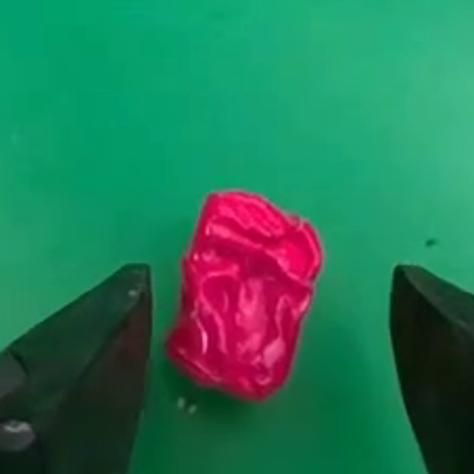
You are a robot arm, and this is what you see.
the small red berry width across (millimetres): 20
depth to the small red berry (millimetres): 105
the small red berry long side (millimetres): 30
